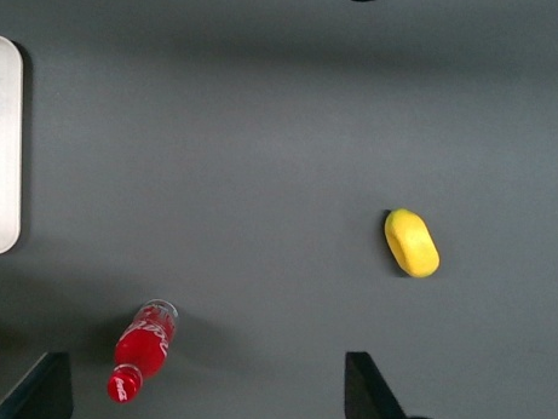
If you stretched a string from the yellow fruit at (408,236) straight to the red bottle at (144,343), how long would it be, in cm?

Somewhere around 31.8 cm.

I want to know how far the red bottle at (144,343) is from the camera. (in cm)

The depth is 47.2 cm.

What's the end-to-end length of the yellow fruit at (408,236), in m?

My estimate is 0.085 m.

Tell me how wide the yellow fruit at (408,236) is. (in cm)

Something like 4.9 cm.

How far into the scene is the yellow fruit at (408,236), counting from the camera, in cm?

I'd say 54.0 cm.

